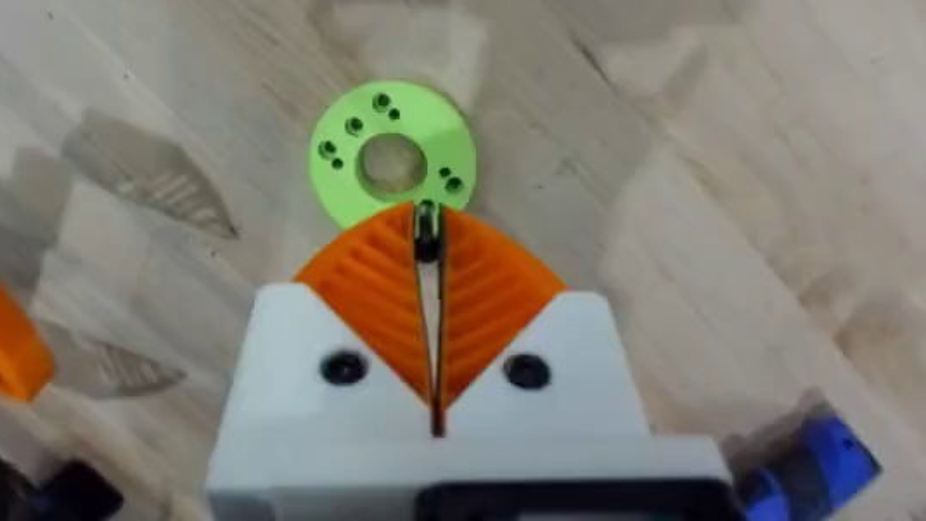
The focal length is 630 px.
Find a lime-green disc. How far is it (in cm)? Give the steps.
Position in the image: (404, 108)
Edges: (308, 163), (470, 136)
Span in pixels = sqrt((470 - 308)^2 + (163 - 136)^2) = 164 px
Physical span ≈ 8.8 cm
Depth = focal length * physical span / span in pixels = 630 * 8.8 / 164 = 33.8 cm
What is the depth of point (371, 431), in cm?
10.6
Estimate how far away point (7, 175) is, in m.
0.37
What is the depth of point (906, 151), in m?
0.34
